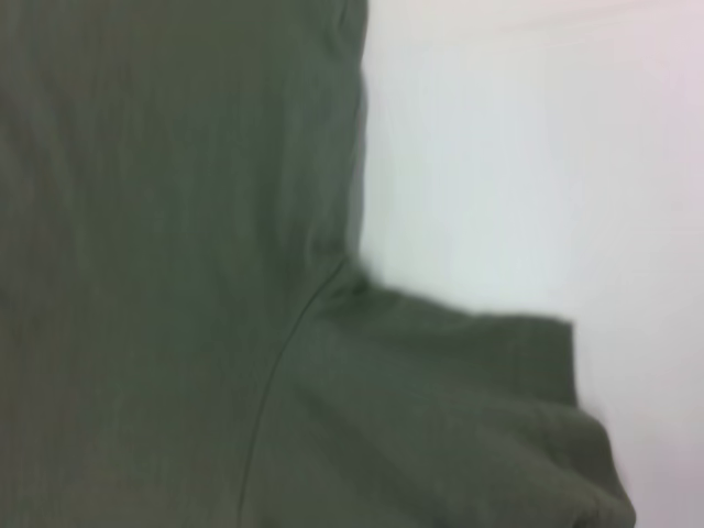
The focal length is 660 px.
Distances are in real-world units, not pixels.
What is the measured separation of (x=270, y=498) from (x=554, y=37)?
0.784 ft

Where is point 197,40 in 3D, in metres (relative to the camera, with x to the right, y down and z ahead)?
(-0.090, -0.126, 0.374)

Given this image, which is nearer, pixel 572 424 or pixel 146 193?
pixel 572 424

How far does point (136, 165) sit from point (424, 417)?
0.658ft

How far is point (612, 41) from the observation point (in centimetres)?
30.6

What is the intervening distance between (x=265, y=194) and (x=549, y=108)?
0.135 m

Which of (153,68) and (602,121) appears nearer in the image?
(602,121)

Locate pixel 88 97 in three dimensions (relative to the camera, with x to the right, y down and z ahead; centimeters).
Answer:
(-15.2, -9.5, 37.9)

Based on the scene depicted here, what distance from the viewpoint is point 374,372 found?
10.49 inches

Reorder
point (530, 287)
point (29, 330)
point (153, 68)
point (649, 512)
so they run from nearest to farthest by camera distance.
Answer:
point (649, 512) < point (530, 287) < point (29, 330) < point (153, 68)

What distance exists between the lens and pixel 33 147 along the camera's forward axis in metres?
0.372

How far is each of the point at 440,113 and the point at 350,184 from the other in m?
0.054

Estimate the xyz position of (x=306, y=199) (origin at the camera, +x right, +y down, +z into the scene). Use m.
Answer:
(-0.024, -0.031, 0.310)

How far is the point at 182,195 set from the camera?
330 millimetres

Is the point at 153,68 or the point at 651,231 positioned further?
the point at 153,68

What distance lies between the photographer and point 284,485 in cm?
25.7

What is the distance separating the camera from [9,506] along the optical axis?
0.924 ft

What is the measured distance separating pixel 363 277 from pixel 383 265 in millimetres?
10

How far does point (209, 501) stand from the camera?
0.262 metres

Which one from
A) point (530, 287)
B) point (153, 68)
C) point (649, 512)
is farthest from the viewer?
point (153, 68)

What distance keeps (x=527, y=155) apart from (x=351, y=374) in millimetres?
122

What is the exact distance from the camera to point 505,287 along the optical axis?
10.58 inches

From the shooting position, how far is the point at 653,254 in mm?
259
